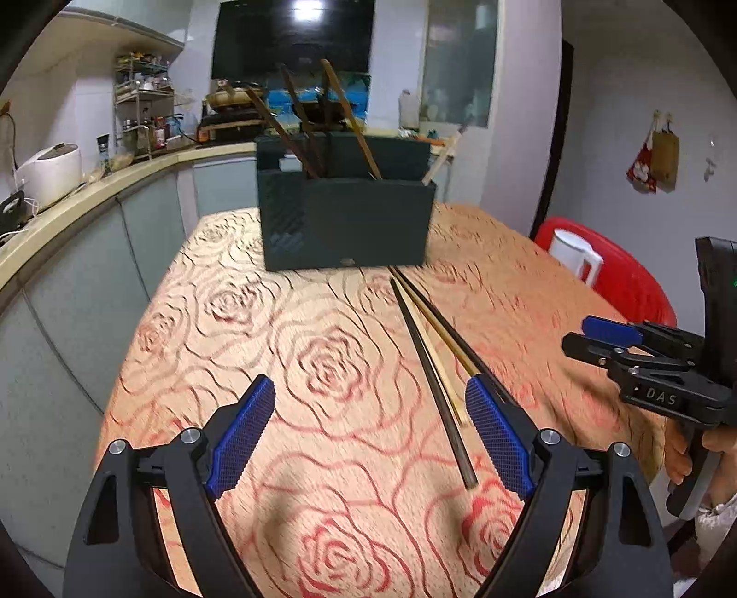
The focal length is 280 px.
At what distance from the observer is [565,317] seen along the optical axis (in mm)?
309

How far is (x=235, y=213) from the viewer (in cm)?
51.8

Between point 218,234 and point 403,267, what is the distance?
32.1cm

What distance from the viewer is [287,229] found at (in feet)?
1.02

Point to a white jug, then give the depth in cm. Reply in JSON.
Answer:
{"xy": [576, 258], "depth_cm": 64.8}

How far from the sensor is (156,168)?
27.36 inches

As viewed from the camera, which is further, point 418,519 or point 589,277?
point 589,277

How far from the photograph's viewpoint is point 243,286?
0.31 meters

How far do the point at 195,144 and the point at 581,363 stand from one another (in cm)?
171.6

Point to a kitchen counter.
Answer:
(92, 198)

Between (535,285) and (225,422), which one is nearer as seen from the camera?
(225,422)

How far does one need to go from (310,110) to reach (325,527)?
135.4 cm

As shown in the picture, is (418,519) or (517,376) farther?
(517,376)

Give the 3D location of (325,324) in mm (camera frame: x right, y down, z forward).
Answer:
(-40, 19, 269)

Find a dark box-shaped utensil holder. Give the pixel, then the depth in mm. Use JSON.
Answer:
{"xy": [346, 226], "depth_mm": 321}

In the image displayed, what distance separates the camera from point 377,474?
15.7cm

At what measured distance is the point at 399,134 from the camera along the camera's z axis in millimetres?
1441

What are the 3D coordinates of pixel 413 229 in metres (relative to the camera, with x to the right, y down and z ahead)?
(0.057, -0.094, 0.341)

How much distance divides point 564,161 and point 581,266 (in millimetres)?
1808

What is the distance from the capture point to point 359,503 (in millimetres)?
140
